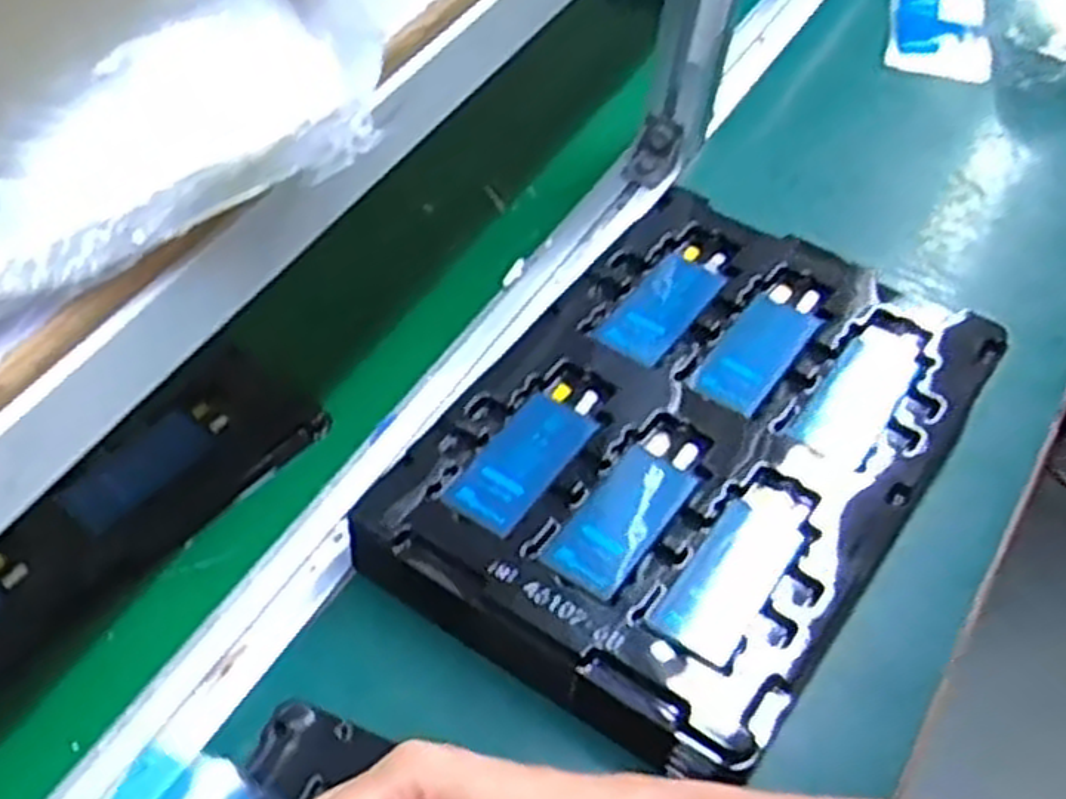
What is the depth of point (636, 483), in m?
0.557
